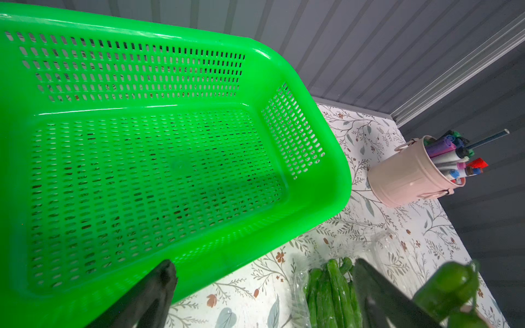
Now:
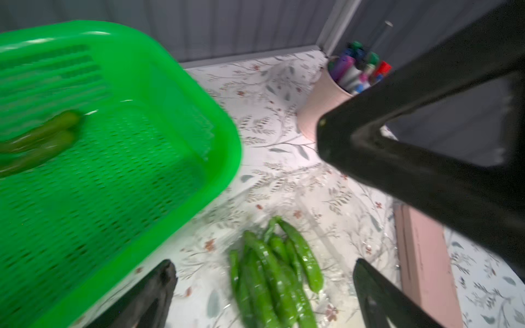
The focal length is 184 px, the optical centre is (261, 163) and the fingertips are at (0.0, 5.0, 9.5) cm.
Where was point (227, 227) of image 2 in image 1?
[297, 247]
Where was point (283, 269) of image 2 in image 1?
[354, 314]
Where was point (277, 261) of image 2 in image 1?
[348, 302]
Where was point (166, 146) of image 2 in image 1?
[263, 153]
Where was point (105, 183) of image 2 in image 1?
[215, 163]
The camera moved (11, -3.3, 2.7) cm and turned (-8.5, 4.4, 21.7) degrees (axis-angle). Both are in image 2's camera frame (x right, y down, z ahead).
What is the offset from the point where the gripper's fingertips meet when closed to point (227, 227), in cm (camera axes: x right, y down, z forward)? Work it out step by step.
Match in image 1: (297, 247)
Lens distortion: small
With the camera's turn undone = (297, 247) rotated by (8.5, -4.4, -21.7) degrees = (303, 200)
Disparity in x = 303 - 227 = 76 px
Pixels from centre = 303 - 261 = 42 px
Depth = (focal length * move right - pixels from centre * move ahead) / disparity = (184 * 11 - 42 * 2.7) / 76 = (2024 - 113.4) / 76 = 1910.6 / 76 = 25.1 cm
Right of the camera ≈ -4.6 cm
Down from the camera ≈ 8.2 cm
From the fingertips = (right, down, depth) - fingertips = (-4.6, 8.2, 25.1) - (0.0, 5.0, 9.5) = (-4.6, 3.2, 15.6) cm
Between the fingers? no
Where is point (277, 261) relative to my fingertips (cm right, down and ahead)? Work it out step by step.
Match in image 1: (348, 302)
Lens distortion: small
With the camera's turn undone = (348, 302) rotated by (8.5, -4.4, -21.7) degrees = (360, 226)
Disparity in x = 360 - 277 = 83 px
Pixels from centre = 360 - 261 = 99 px
Depth = (focal length * move right - pixels from centre * move ahead) / disparity = (184 * 11 - 99 * 2.7) / 83 = (2024 - 267.3) / 83 = 1756.7 / 83 = 21.2 cm
Right of the camera ≈ 1.7 cm
Down from the camera ≈ 10.5 cm
From the fingertips = (right, down, depth) - fingertips = (1.7, 10.5, 21.2) - (0.0, 5.0, 9.5) = (1.7, 5.5, 11.7) cm
Between the fingers? no
